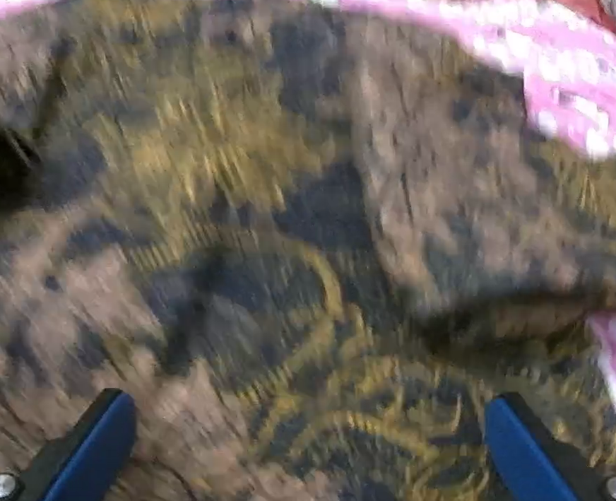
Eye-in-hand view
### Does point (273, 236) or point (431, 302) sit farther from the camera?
point (273, 236)

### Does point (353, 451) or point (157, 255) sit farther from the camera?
point (157, 255)

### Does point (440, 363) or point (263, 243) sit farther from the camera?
point (263, 243)

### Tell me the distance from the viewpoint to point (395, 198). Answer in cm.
14.8

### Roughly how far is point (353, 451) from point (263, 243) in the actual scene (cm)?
7.9

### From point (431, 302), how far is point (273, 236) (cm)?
6.3

